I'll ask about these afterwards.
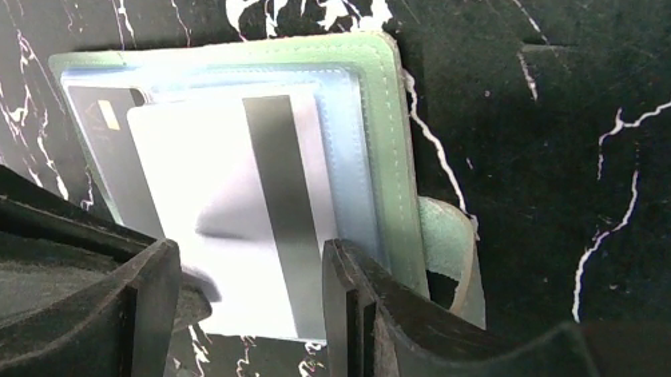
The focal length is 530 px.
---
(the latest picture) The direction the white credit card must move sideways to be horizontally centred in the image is right.
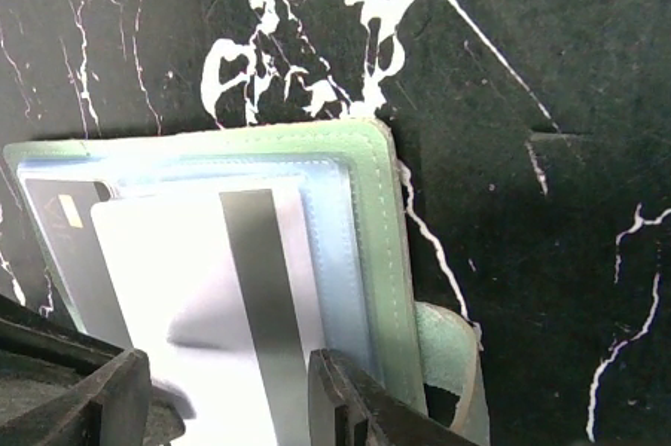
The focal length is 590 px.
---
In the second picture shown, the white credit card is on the left.
